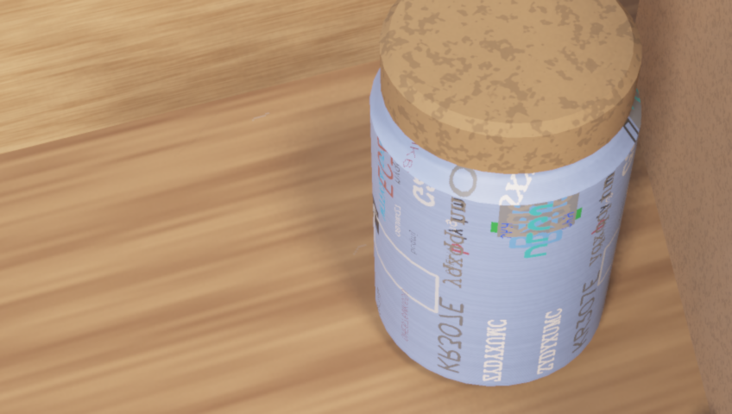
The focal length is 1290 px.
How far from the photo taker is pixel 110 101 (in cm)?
86.3

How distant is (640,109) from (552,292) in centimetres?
4.6

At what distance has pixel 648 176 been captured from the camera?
1.225 ft

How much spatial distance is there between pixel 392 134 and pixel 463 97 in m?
0.02

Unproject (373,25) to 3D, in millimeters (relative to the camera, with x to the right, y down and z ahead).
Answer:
(5, -126, 890)

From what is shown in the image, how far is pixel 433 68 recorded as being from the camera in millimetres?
266

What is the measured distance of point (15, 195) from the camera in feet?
1.23

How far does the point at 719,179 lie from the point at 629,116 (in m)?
0.04

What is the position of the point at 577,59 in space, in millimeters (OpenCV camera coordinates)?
(44, -31, 267)

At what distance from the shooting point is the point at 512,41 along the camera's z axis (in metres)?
0.27

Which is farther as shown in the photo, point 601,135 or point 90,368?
point 90,368

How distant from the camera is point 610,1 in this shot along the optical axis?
279mm

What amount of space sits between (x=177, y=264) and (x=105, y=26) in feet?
1.61

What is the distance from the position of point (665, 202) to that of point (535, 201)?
10.0 centimetres

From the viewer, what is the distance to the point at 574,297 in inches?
11.89

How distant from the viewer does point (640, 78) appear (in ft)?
1.24

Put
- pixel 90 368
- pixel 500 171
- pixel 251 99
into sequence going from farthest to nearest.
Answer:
pixel 251 99 > pixel 90 368 > pixel 500 171

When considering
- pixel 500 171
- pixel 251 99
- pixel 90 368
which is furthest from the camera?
pixel 251 99

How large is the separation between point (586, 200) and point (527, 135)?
2.7cm

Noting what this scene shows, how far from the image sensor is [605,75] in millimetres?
264

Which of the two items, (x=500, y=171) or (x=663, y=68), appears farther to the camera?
(x=663, y=68)

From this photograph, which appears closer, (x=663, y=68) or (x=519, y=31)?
(x=519, y=31)

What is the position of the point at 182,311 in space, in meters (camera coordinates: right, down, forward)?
(-0.049, 0.028, 0.346)
